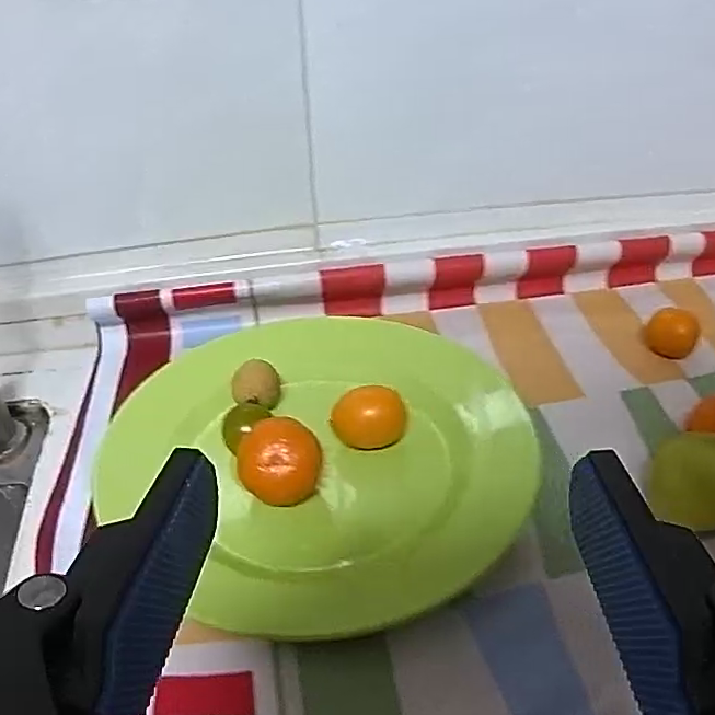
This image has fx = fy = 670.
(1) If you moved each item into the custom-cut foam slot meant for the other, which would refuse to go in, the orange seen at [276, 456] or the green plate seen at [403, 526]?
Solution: the green plate
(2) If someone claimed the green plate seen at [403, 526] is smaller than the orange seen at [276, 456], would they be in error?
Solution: yes
